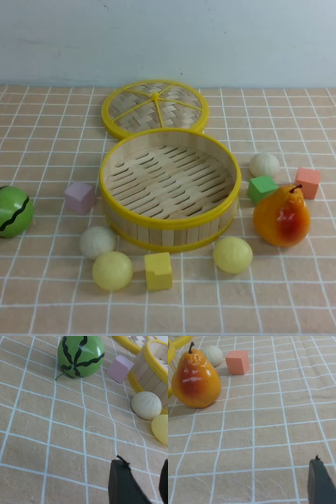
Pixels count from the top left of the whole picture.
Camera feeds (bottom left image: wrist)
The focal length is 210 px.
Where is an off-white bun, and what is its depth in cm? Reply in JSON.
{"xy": [146, 405], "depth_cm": 34.6}
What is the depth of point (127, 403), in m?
0.38
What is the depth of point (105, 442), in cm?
28.5
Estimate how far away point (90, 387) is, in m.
0.36
